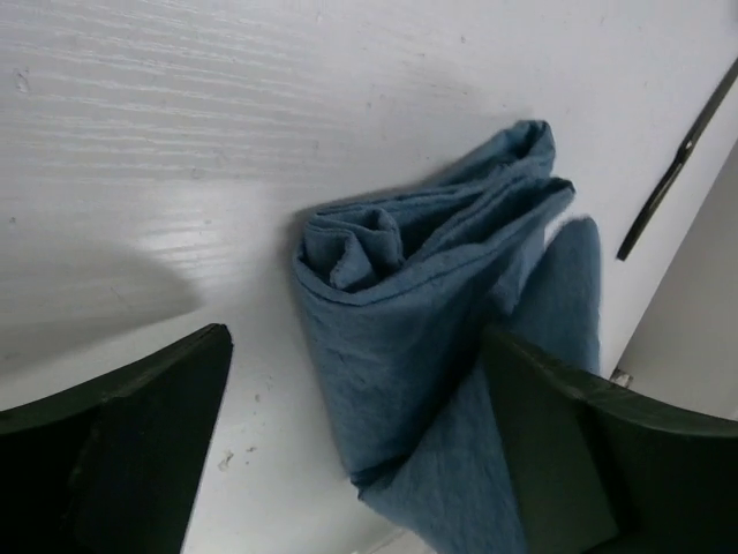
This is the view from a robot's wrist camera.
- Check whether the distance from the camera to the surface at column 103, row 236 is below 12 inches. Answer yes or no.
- Yes
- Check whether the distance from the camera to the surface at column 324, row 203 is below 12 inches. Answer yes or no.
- Yes
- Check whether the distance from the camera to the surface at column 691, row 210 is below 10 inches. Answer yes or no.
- No
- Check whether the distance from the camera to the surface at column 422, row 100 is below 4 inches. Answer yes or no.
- No
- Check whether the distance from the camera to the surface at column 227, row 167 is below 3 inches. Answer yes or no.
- No
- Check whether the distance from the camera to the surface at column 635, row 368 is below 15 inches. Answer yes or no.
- No
